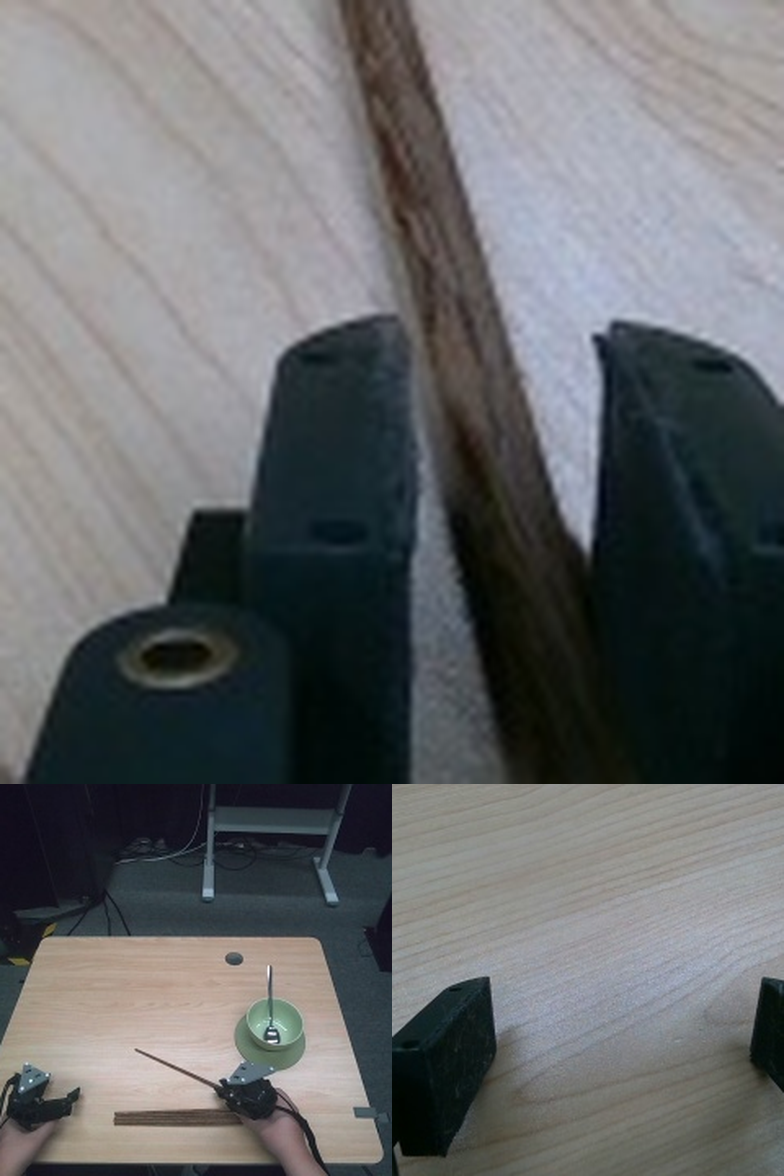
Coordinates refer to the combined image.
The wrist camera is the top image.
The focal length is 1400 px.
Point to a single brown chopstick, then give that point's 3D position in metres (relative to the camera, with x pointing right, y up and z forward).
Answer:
(382, 42), at (-0.001, 0.035, 0.138)

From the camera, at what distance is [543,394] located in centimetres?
11.6

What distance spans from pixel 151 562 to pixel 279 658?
0.044 metres

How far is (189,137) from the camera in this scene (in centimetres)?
13.2

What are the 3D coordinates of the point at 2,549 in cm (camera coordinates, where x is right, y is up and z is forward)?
(-3.1, -1.3, 11.1)

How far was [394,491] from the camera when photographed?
0.258ft

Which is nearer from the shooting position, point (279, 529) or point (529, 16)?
point (279, 529)

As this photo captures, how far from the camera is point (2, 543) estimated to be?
11.2cm

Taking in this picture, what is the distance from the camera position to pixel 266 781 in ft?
0.201

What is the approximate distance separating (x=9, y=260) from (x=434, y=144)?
0.040m

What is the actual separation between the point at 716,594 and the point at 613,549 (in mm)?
19

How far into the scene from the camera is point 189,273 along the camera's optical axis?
125 mm

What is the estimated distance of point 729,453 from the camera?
8.0 centimetres

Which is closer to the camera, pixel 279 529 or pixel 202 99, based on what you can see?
pixel 279 529

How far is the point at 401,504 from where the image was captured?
7.8 cm

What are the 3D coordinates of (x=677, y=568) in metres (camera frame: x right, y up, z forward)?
(0.016, -0.010, 0.078)

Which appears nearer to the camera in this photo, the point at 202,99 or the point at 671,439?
the point at 671,439
